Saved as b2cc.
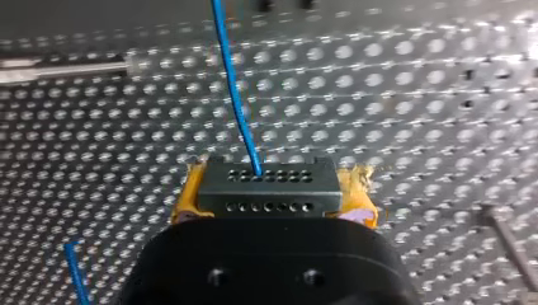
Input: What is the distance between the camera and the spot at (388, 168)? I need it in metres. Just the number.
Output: 0.283
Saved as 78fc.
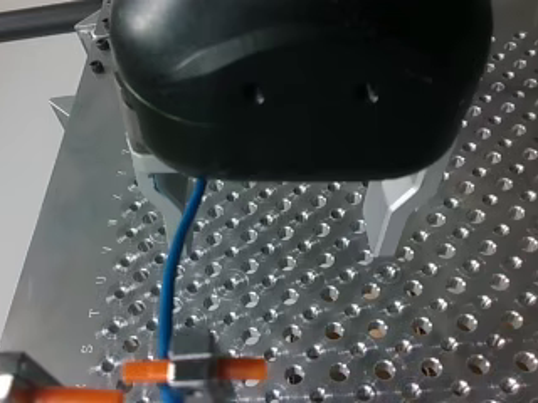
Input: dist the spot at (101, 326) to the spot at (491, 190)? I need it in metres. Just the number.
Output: 0.222
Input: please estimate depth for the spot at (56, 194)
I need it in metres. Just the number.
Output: 0.324
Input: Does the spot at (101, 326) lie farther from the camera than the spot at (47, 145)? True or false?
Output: False
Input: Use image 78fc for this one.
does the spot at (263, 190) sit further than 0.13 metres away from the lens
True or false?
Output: True
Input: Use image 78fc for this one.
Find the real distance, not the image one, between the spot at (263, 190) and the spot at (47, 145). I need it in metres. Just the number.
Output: 0.189
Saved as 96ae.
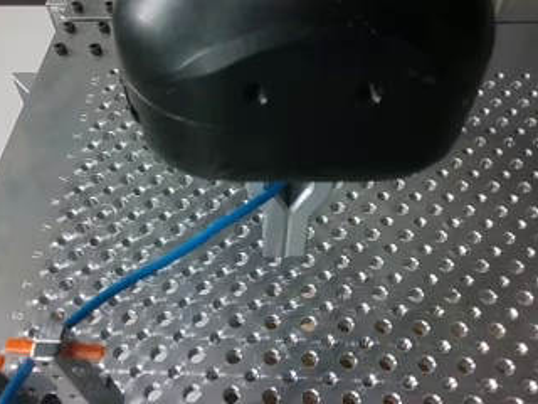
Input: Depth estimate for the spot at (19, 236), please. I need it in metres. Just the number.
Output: 0.316
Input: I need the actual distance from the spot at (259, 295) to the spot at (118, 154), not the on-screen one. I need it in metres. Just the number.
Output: 0.149
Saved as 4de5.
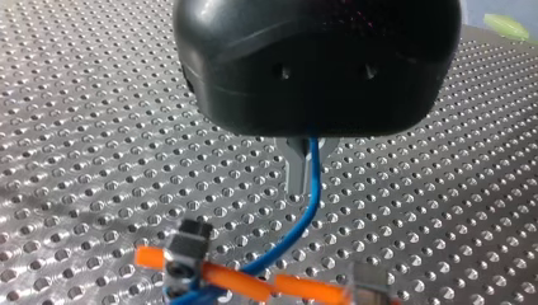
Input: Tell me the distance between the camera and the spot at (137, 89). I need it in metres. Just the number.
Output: 0.369
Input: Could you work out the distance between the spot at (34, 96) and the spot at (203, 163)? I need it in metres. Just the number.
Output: 0.166
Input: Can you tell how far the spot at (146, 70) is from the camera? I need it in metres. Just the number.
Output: 0.396
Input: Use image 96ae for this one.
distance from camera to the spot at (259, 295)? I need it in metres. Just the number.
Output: 0.292
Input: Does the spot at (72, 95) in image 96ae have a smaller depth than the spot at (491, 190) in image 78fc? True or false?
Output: False
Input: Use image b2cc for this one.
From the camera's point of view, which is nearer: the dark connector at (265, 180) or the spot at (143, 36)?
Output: dark connector at (265, 180)
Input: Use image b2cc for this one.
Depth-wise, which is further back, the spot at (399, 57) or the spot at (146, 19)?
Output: spot at (146, 19)
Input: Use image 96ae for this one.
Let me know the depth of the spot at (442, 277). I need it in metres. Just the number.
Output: 0.301
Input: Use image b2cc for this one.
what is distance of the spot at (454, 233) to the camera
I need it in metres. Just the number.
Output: 0.284
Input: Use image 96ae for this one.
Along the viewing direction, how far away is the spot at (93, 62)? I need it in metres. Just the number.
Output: 0.417
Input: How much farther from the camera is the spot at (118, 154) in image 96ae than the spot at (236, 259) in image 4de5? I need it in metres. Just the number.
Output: 0.107
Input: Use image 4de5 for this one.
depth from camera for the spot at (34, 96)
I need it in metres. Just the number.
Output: 0.339
